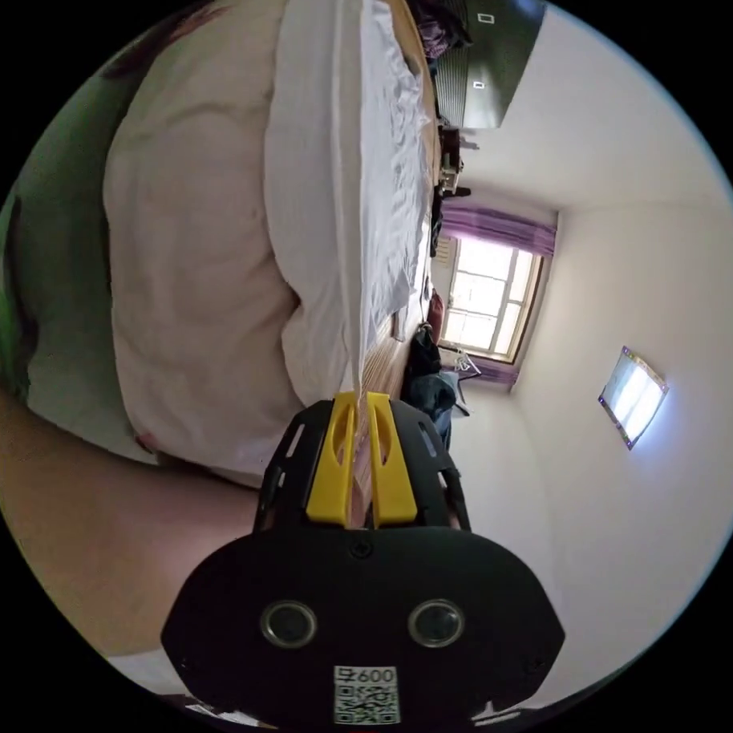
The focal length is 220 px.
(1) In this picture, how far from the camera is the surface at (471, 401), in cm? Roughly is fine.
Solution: 478 centimetres
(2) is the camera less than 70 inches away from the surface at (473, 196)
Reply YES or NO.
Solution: NO
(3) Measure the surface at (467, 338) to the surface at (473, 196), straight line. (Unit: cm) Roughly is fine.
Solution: 319 centimetres
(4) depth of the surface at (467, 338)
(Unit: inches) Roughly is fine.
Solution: 201 inches
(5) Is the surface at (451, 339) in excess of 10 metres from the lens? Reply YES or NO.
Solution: NO
